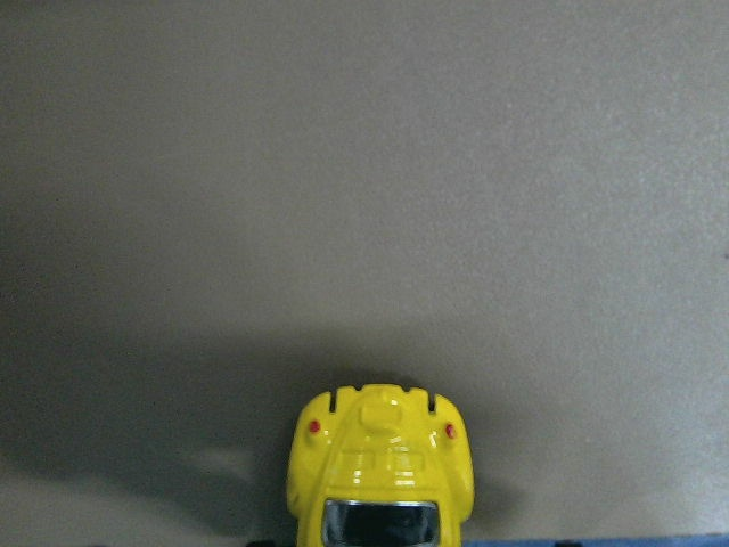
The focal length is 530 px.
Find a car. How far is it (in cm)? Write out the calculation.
Location: (381, 467)
Endpoints: (289, 465), (472, 465)
Apparent size = 472 - 289 = 183 px
Physical size ≈ 4.4 cm
Distance from the camera = focal length * physical size / apparent size = 530 * 4.4 / 183 = 12.7 cm
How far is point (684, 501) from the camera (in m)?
0.154
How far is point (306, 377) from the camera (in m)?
0.142
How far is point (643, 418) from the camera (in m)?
0.144
